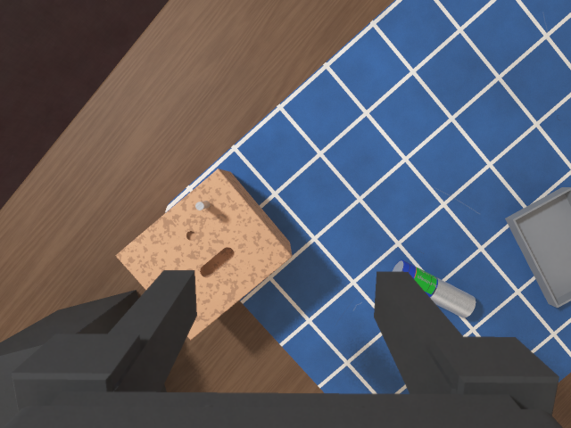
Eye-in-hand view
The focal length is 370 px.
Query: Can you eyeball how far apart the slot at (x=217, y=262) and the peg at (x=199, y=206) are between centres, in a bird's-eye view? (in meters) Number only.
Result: 0.041
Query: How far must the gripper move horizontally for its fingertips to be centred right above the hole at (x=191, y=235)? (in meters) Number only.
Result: 0.066
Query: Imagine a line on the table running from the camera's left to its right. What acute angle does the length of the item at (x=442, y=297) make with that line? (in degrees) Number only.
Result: 27
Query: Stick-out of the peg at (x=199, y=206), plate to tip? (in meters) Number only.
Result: 0.021
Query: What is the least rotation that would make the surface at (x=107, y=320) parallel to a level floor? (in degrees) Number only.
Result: 90
